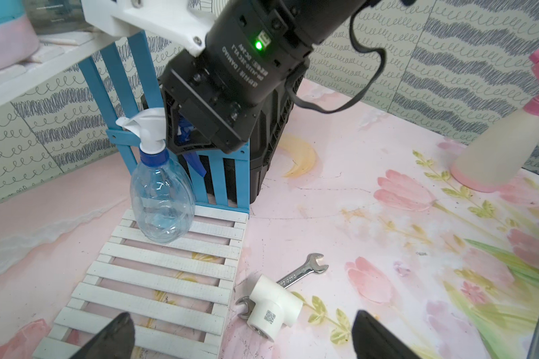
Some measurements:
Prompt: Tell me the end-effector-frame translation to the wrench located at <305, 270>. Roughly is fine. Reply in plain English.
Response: The fingertips will meet the wrench located at <305, 270> after a gripper-frame move of 9 centimetres right, 16 centimetres down and 19 centimetres forward.

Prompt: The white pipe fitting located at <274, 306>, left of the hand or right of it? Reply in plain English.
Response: Easy: right.

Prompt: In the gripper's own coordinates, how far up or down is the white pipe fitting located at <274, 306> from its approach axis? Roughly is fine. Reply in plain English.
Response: In the gripper's own frame, the vertical correction needed to align with the white pipe fitting located at <274, 306> is 15 centimetres down.

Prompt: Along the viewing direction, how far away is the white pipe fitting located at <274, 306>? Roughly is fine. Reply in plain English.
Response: The white pipe fitting located at <274, 306> sits about 27 centimetres away.

